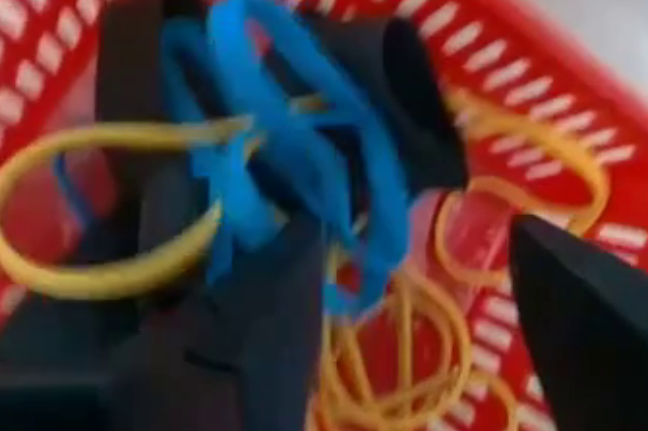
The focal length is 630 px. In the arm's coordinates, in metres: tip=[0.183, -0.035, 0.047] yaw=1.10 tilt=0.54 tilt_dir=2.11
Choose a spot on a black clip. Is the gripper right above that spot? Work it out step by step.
Black clip: at (387, 97)
Where the gripper would land: (373, 232)
Offset right in the image ≈ 0.000 m
Offset up in the image ≈ 0.028 m
Image right, in the arm's axes = (cos(yaw), sin(yaw)) = (cos(1.10), sin(1.10)) = (0.454, 0.891)
Image up, in the arm's axes = (-sin(yaw), cos(yaw)) = (-0.891, 0.454)
Move = offset right × image right + offset up × image up = 0.000 × (0.454, 0.891) + 0.028 × (-0.891, 0.454) = (-0.025, 0.013) m
New position = tip + move = (0.183, -0.035) + (-0.025, 0.013) = (0.158, -0.022) m
Length of the move = √((-0.025)² + 0.013²) = 0.028 m
Lined up (within 0.02 m)? 0.028 ≥ 0.02, so no
